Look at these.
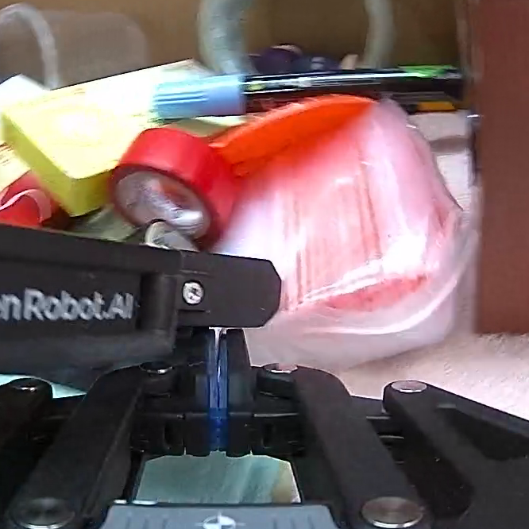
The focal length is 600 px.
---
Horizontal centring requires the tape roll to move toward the right.
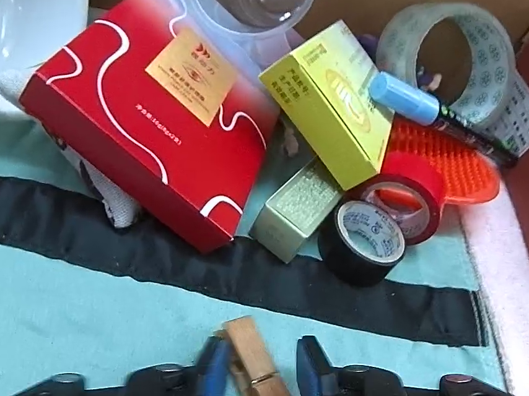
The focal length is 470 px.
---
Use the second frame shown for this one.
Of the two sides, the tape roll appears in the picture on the right.
